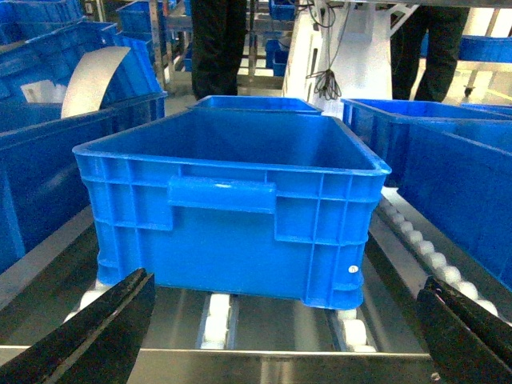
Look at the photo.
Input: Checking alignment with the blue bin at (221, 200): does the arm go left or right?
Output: left
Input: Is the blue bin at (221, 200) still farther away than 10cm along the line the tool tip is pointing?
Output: yes
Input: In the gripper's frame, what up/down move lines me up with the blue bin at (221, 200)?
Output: down: 8.3cm
